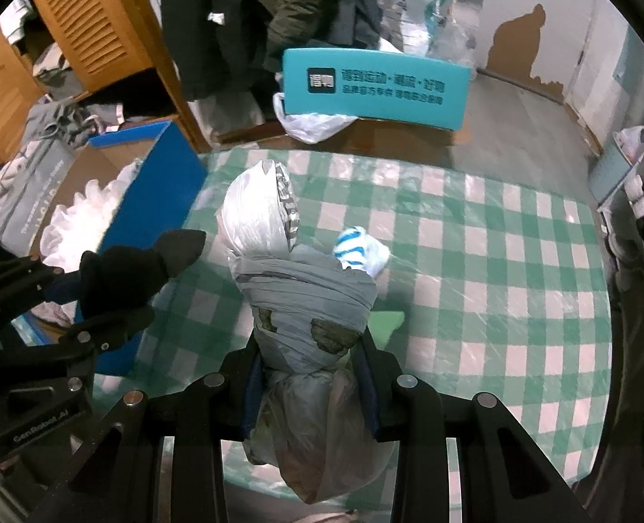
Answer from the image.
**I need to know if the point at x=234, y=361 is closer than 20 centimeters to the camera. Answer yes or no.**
Yes.

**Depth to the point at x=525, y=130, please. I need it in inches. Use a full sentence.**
The point at x=525, y=130 appears at a camera distance of 35 inches.

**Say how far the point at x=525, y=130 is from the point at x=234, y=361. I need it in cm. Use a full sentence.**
The direct distance between the point at x=525, y=130 and the point at x=234, y=361 works out to 140 centimeters.

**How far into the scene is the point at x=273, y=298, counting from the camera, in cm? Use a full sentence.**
From where the picture was taken, the point at x=273, y=298 is about 10 centimeters away.

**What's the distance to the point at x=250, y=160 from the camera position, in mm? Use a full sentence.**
Seen from the camera, the point at x=250, y=160 lies at a depth of 351 millimeters.

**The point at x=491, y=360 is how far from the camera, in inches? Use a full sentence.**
In this image, the depth of the point at x=491, y=360 is roughly 10 inches.

